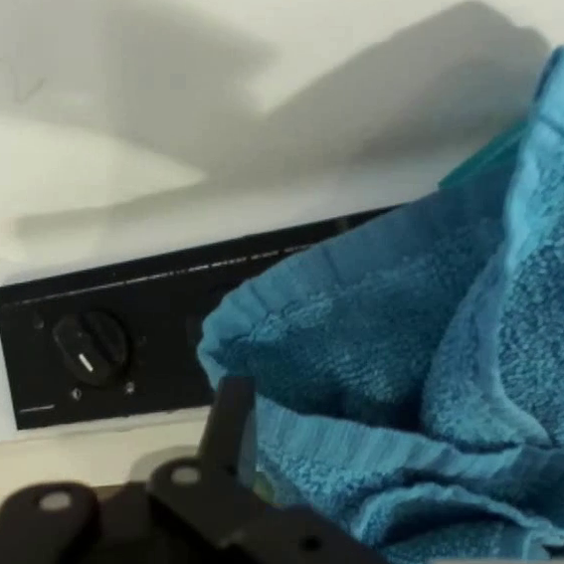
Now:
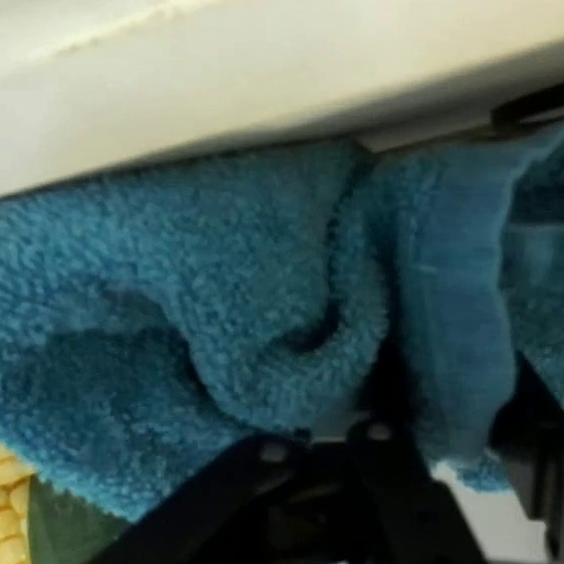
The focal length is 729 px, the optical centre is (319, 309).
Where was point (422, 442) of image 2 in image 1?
on the gripper
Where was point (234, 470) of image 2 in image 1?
on the gripper
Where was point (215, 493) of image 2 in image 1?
on the gripper
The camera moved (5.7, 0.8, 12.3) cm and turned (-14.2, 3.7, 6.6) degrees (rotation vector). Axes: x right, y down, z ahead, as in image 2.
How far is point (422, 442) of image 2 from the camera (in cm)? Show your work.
Match in image 1: it moves with the camera, so can't triangulate
Depth by eye ≈ 14.5 cm
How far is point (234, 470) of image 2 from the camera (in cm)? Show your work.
Match in image 1: it moves with the camera, so can't triangulate
Depth by eye ≈ 11.4 cm
